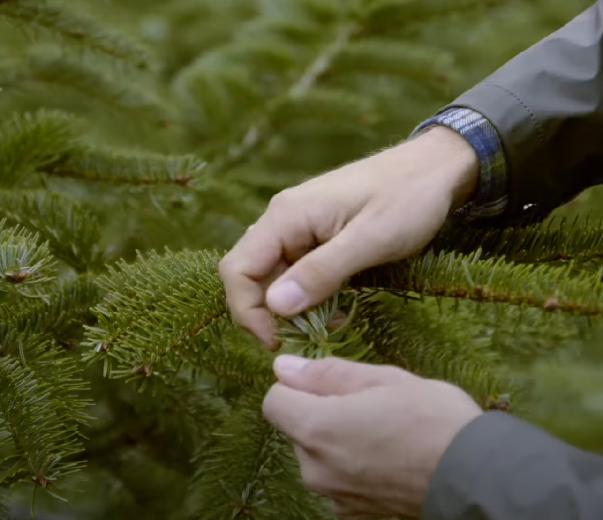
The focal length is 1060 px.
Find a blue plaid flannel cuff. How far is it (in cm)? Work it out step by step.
Pixel: (486, 157)
Edge pixels: (457, 107), (499, 214)
Span in pixels = sqrt((499 - 457)^2 + (214 - 107)^2) = 115 px
Physical span: about 6.9 cm
Distance from the camera = focal length * physical span / span in pixels = 1060 * 6.9 / 115 = 63.6 cm
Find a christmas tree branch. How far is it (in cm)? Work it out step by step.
Pixel: (128, 167)
Edge pixels: (40, 168), (201, 171)
Span in pixels = sqrt((201 - 40)^2 + (171 - 168)^2) = 161 px
Physical span: about 11.6 cm
Distance from the camera = focal length * physical span / span in pixels = 1060 * 11.6 / 161 = 76.4 cm
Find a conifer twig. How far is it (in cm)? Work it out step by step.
Pixel: (292, 93)
Edge pixels: (219, 172), (356, 25)
Span in pixels = sqrt((356 - 219)^2 + (172 - 25)^2) = 201 px
Physical span: about 20.9 cm
Distance from the camera = focal length * physical span / span in pixels = 1060 * 20.9 / 201 = 110.2 cm
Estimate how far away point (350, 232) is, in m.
0.57
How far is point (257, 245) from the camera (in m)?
0.59
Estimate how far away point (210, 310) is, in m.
0.59
